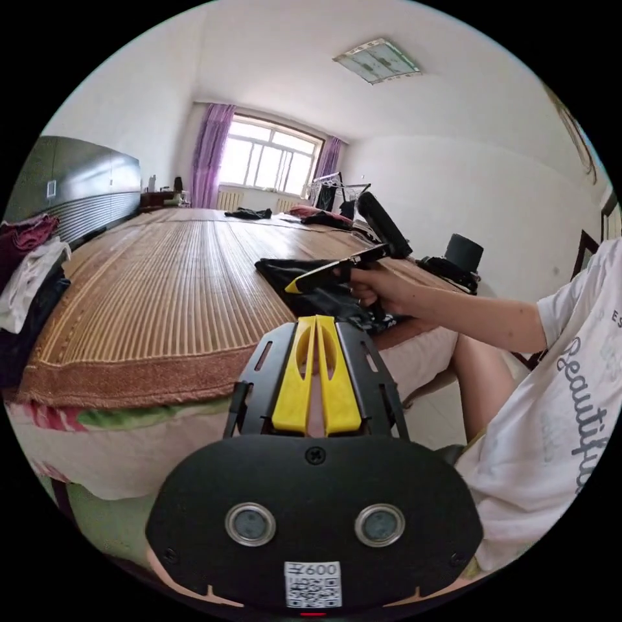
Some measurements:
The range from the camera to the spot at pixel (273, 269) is 420 mm.
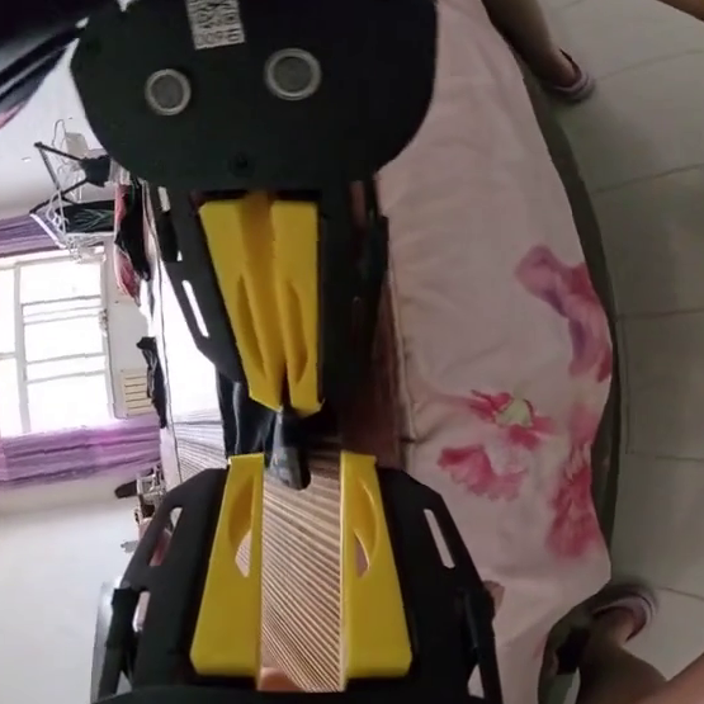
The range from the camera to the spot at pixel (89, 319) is 3412 mm.
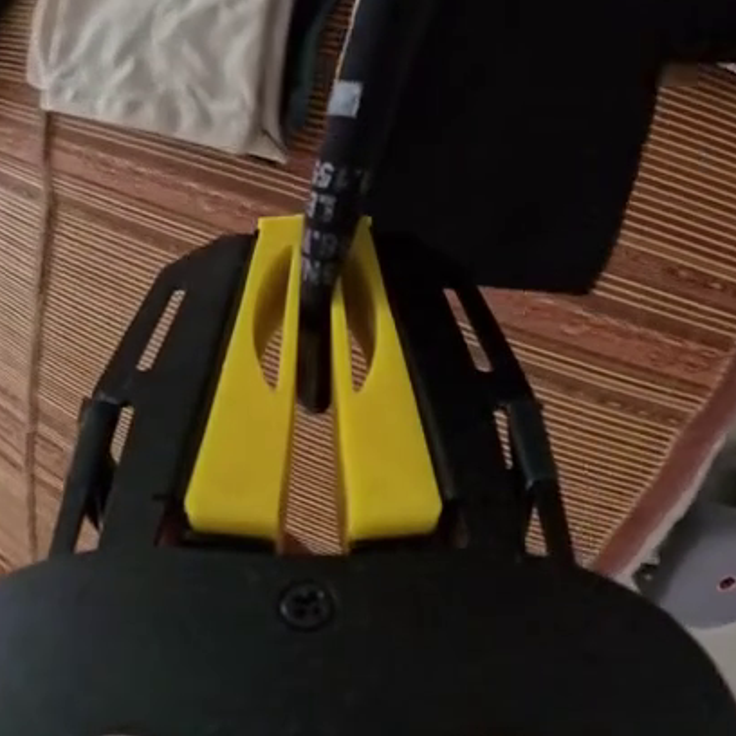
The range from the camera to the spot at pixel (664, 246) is 420 mm.
